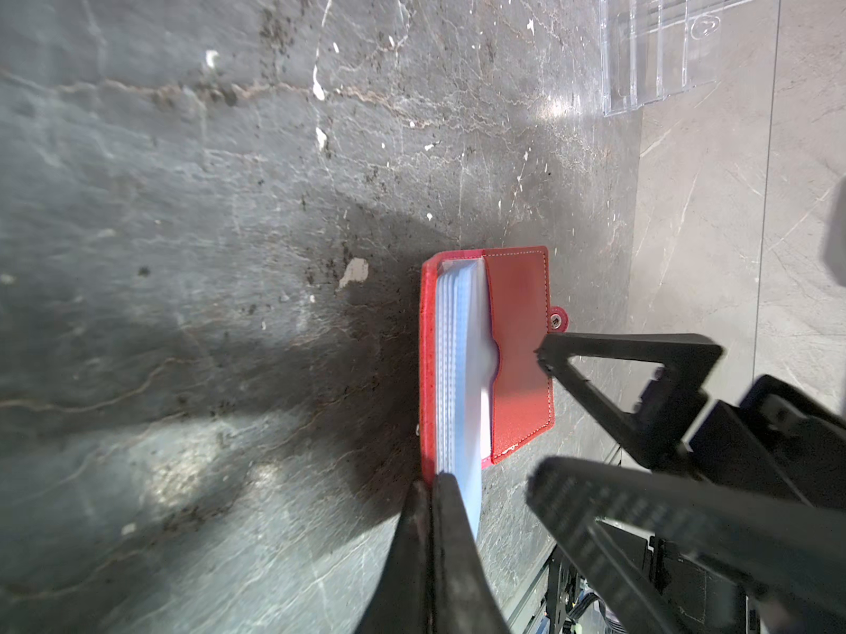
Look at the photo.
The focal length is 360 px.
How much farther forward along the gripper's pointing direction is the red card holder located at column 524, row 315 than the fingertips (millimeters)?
99 millimeters

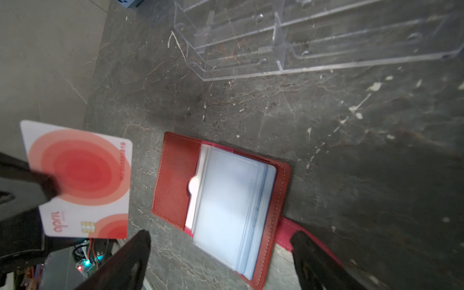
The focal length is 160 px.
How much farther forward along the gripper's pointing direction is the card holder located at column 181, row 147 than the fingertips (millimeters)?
116 millimeters

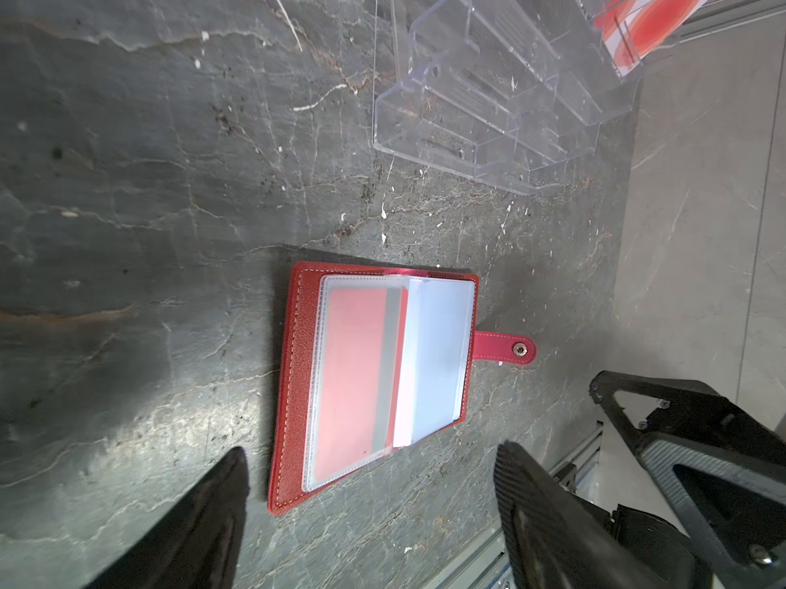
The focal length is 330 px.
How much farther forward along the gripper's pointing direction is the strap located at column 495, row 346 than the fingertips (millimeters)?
149 millimeters

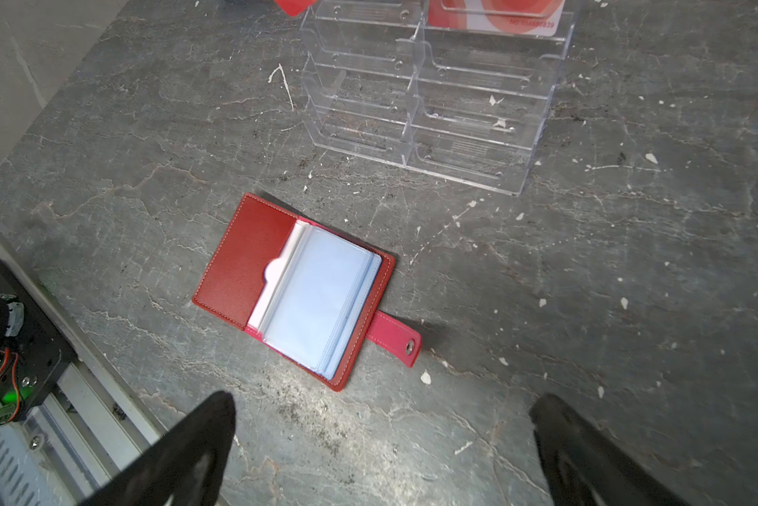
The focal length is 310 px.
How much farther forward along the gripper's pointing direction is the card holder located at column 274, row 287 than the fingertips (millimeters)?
155 millimeters

